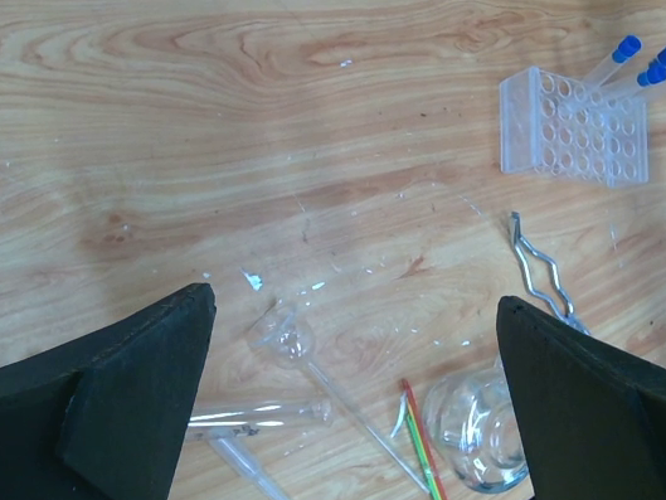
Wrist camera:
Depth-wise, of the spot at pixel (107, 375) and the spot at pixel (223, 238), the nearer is the spot at pixel (107, 375).
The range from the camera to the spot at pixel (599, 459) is 8 centimeters.
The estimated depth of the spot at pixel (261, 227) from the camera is 31 centimeters.
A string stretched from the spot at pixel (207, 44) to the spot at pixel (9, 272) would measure 17 centimeters.
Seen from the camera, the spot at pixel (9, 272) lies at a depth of 25 centimeters.
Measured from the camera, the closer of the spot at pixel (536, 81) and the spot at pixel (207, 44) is the spot at pixel (207, 44).
